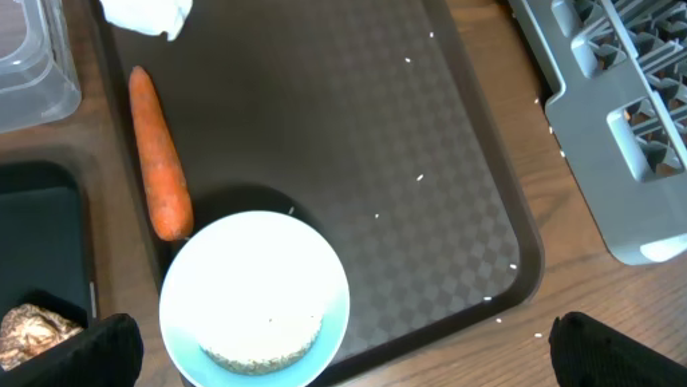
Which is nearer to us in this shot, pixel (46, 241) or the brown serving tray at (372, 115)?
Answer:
pixel (46, 241)
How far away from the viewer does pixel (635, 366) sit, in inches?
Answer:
roughly 2.8 inches
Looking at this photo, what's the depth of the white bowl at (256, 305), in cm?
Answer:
roughly 31.2 centimetres
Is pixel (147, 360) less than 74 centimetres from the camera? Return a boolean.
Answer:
true
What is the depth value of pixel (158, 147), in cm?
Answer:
roughly 31.2 centimetres
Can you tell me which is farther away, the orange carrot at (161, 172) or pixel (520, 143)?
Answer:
pixel (520, 143)
